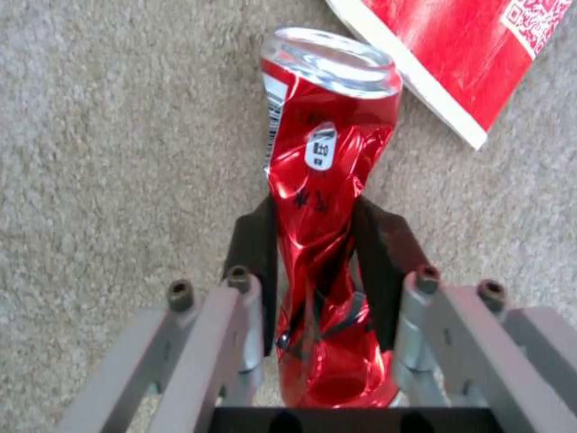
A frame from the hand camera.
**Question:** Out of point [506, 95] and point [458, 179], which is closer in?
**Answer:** point [506, 95]

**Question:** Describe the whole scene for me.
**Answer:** A two-fingered gripper is closed around a crushed, shiny red can with a bare silver rim. The surface below is a speckled grey-beige, like carpet or rough stone. At the top right, part of a flat red item with a white edge and a QR code comes into view.

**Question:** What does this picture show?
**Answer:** It shows a robot-style gripper holding a crumpled red can above a speckled surface, with a red and white item in the top right corner.

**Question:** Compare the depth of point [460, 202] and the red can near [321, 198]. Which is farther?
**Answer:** point [460, 202]

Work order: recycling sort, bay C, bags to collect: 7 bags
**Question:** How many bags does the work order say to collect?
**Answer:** The work order says to collect 7 bags.

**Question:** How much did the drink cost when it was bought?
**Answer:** The photo can't tell me what it cost.

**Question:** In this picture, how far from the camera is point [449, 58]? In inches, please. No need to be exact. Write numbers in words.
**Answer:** five inches

